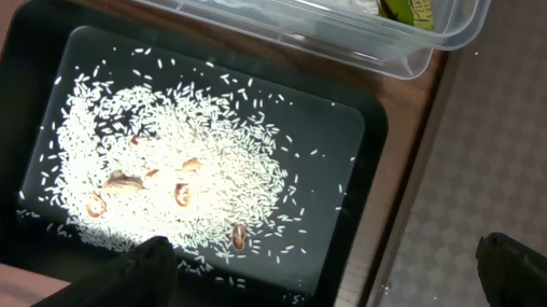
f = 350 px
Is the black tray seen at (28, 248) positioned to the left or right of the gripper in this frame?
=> left
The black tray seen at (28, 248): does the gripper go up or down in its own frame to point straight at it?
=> down
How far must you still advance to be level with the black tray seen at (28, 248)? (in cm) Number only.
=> 13
